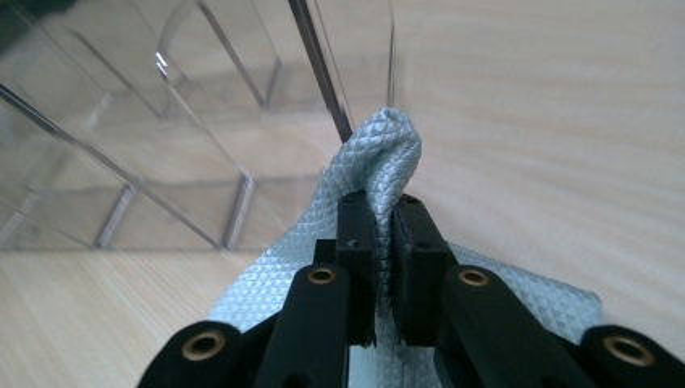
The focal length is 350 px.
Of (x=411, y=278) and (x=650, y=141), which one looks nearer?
(x=411, y=278)

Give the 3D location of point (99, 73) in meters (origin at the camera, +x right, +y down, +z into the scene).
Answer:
(-0.229, -0.114, 0.329)

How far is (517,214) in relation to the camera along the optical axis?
5.80 inches

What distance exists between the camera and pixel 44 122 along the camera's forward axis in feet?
0.984

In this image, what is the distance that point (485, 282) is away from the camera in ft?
0.214

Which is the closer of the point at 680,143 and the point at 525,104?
the point at 680,143

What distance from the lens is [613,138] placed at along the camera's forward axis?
0.157 metres

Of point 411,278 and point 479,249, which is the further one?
point 479,249

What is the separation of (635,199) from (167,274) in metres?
0.210

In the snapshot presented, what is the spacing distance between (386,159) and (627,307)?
0.327 feet

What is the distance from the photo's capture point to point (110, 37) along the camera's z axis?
1.222 feet

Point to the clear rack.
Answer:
[162, 122]

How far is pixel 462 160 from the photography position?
6.68 inches

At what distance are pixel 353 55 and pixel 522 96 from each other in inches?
4.51

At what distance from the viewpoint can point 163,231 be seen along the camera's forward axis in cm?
19.1

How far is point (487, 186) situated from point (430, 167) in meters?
0.028

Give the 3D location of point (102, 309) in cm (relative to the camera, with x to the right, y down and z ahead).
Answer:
(-11.8, 5.7, 17.2)

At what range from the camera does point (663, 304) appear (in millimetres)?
116
